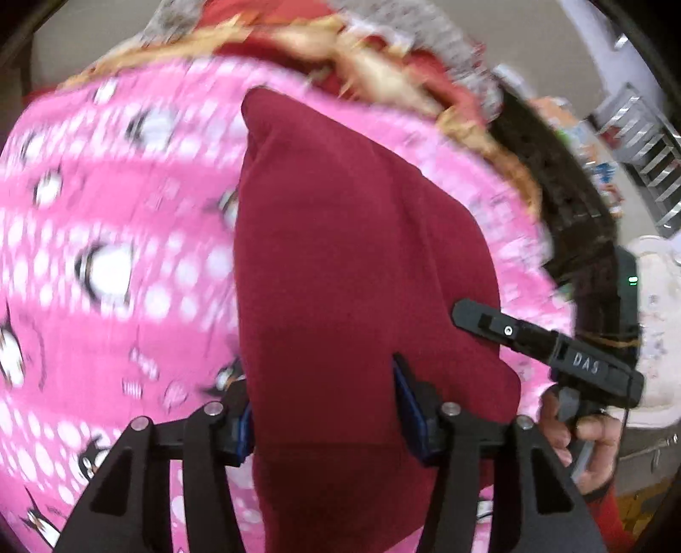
**Compute the depth of the spot at pixel (269, 72) in camera coordinates. A rough figure will do.**
about 0.22 m

**the depth at the spot at pixel (449, 164)? A rough figure will do.**
about 0.29 m

**Give the depth of the spot at pixel (477, 168) relative to the camera. A rough figure will do.**
about 0.34 m

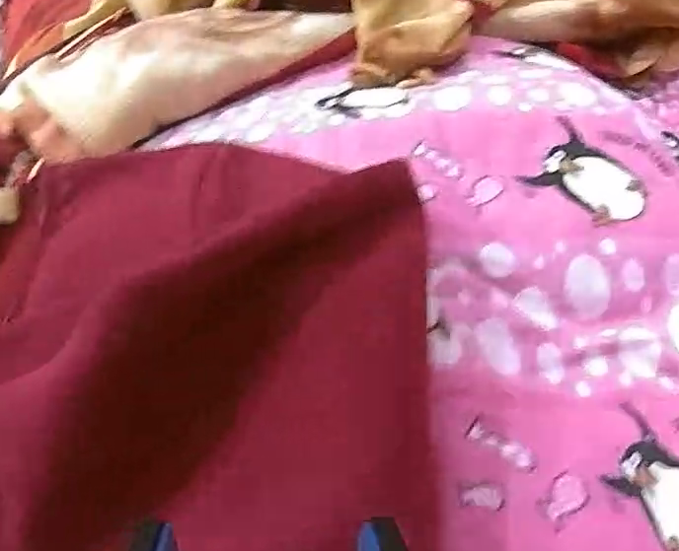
**Compute the depth of the spot at pixel (203, 184) in camera coordinates. A rough figure will do.**
about 0.26 m

**the depth at the spot at pixel (149, 126)? A rough figure will do.**
about 0.34 m

**Give the depth of the spot at pixel (539, 409) relative to the camera. A rough figure will do.**
about 0.20 m

